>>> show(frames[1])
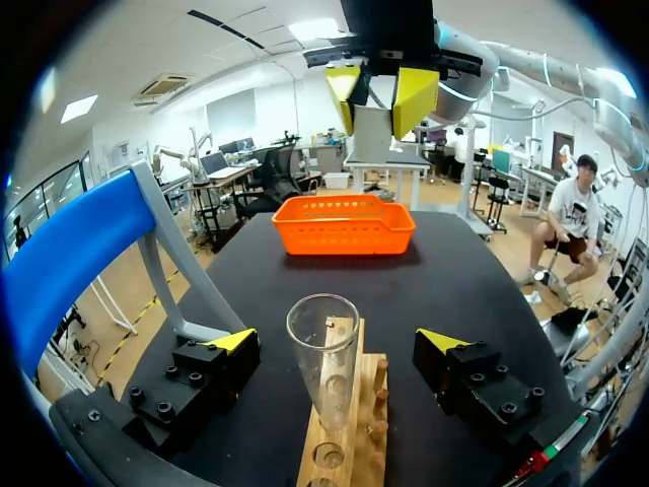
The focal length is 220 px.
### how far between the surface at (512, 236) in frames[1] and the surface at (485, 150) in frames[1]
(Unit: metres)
3.0

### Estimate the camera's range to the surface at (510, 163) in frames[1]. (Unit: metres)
1.6

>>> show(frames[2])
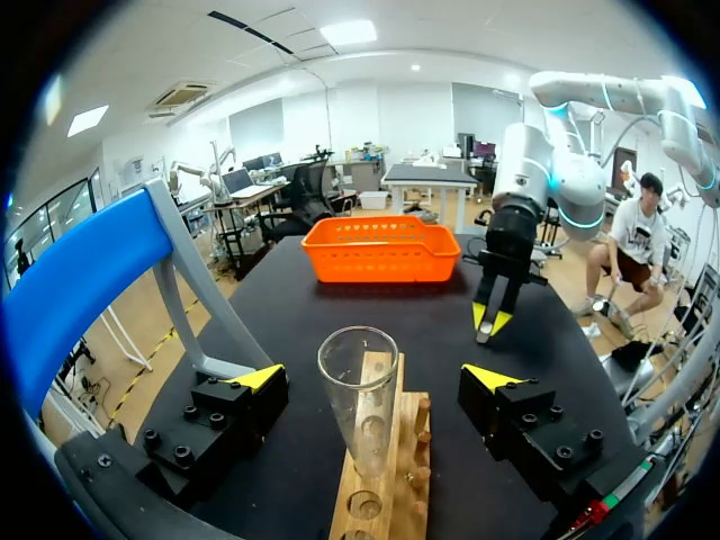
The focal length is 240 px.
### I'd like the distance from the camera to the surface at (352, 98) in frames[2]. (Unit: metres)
3.9

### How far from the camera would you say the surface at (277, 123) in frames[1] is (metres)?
4.5

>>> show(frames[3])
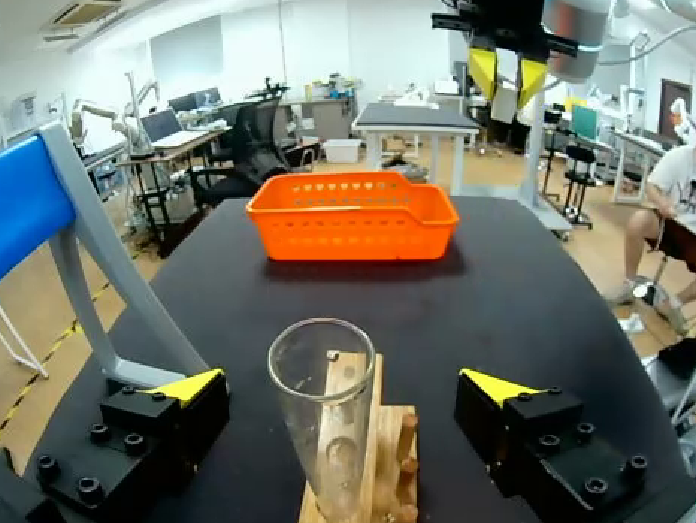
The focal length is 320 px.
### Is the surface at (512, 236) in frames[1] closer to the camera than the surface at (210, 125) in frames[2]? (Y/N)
Y

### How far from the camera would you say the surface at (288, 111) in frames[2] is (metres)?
4.2

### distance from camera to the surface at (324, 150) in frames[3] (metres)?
3.5

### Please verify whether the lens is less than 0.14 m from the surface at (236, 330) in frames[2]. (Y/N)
N

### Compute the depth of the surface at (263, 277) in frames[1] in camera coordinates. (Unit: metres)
0.4

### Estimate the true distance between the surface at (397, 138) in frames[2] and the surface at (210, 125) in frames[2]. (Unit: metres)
4.6

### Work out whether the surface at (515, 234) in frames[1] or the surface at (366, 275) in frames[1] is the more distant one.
surface at (515, 234) in frames[1]

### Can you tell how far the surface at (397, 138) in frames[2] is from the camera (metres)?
4.3

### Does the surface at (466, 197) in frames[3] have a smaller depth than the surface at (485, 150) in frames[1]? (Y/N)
Y

